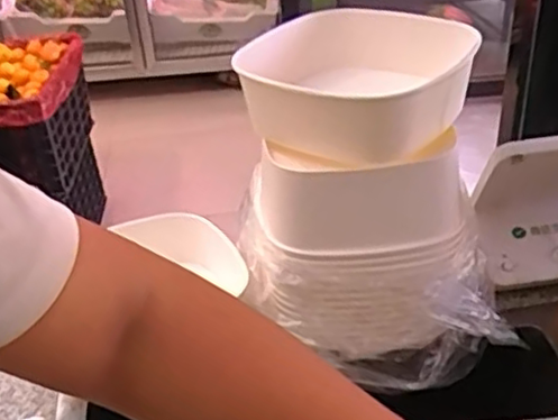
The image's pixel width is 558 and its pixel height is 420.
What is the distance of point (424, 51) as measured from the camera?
59.8 cm

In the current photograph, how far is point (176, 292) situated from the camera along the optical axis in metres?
0.372

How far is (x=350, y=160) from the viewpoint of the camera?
51.8 centimetres

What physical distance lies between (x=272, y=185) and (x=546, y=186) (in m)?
0.226

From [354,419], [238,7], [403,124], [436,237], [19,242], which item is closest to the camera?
[19,242]

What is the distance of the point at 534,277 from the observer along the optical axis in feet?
1.994

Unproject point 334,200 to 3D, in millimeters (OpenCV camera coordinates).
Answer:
(45, -8, 601)

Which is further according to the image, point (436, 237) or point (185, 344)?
point (436, 237)

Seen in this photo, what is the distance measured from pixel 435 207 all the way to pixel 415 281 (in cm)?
5.7

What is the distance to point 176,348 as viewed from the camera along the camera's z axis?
1.196ft

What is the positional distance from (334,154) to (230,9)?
96.15 inches

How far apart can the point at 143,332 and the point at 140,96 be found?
99.14 inches

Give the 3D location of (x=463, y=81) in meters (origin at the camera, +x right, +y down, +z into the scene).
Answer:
(0.135, -0.094, 0.537)

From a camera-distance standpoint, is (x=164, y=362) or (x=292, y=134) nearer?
(x=164, y=362)

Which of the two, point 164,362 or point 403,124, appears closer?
point 164,362

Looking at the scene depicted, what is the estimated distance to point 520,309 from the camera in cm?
61.4

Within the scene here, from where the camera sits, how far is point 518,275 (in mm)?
608

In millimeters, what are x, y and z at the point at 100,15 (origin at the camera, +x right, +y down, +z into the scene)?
(-681, -743, 2800)

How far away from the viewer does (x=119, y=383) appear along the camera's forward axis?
36.6cm

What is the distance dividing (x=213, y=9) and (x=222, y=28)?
90 mm

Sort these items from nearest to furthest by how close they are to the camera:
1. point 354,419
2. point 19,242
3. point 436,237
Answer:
point 19,242, point 354,419, point 436,237

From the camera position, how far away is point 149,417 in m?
0.378

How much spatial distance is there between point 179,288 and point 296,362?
72 mm
